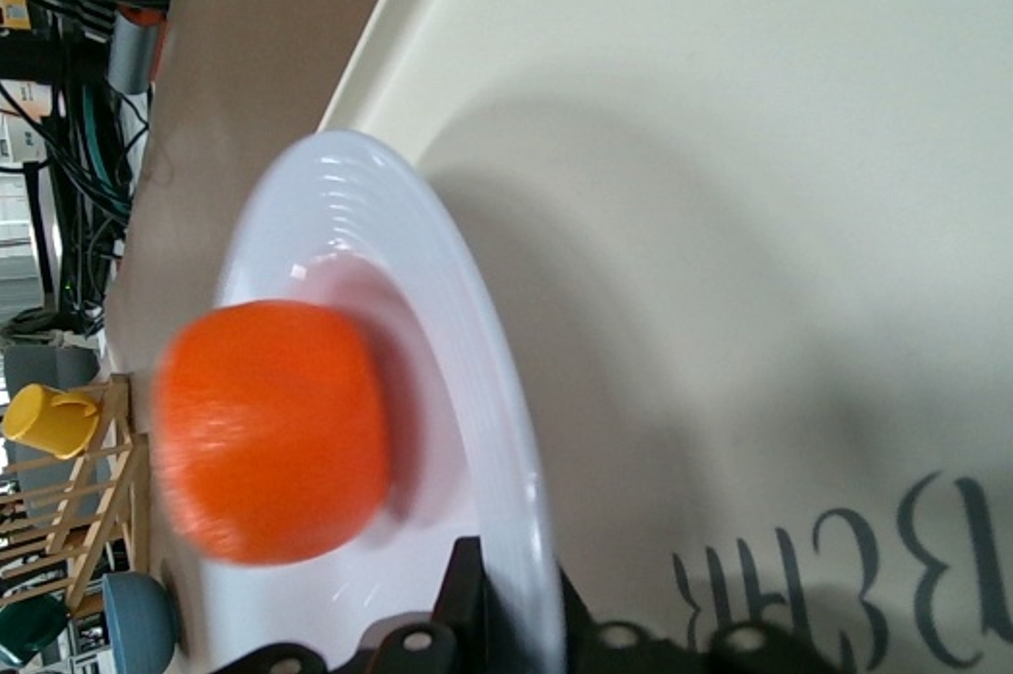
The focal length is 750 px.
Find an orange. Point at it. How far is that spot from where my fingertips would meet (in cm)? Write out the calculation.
Where the fingertips would meet: pixel (513, 578), depth ≈ 16.4 cm
Orange: pixel (272, 446), depth ≈ 20.8 cm
Forward = object depth - fingertip depth = 20.8 - 16.4 = 4.4 cm
Right of the fingertips ≈ -7.0 cm
Down from the fingertips ≈ -2.0 cm
Straight-line distance = √(forward² + right² + down²) = √(4.4² + (-7.0)² + (-2.0)²) = 8.5 cm
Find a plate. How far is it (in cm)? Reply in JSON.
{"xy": [339, 229], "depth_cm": 21.9}
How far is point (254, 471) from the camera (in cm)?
20.7
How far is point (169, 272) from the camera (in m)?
0.61
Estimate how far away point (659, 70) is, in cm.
15.7
